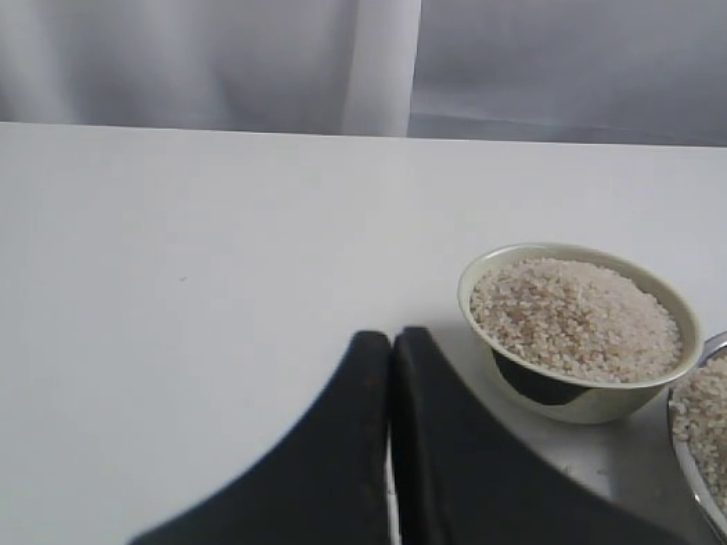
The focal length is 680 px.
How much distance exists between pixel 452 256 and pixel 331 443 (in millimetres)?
417

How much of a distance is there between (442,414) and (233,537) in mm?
35

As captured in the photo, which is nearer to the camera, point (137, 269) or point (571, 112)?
point (137, 269)

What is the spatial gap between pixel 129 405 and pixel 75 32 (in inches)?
16.94

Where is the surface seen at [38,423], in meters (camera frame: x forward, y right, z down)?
(0.358, -0.163, 0.075)

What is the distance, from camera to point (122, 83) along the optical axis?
67.6cm

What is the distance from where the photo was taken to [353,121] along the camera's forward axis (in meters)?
0.680

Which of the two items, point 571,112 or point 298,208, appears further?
point 571,112

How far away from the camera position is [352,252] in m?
0.489

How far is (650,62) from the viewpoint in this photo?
27.41 inches

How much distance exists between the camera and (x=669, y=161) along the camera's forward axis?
63.5cm

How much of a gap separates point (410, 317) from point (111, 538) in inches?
8.04

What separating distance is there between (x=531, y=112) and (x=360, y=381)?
684 millimetres

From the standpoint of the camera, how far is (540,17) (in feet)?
2.156

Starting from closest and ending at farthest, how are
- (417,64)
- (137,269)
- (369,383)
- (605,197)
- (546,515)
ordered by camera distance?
(546,515)
(369,383)
(137,269)
(605,197)
(417,64)

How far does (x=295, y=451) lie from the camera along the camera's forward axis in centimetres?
7.8

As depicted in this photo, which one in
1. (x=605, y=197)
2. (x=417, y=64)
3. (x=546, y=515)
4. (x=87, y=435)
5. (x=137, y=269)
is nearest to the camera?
(x=546, y=515)

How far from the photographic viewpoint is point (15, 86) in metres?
0.663

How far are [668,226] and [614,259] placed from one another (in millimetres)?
165

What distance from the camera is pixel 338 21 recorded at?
63.1 cm

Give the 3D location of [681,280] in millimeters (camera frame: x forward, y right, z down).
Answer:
(477, 224, 5)

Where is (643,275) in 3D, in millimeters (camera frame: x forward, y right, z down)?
(391, 161, 2)

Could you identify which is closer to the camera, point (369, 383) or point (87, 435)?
point (369, 383)
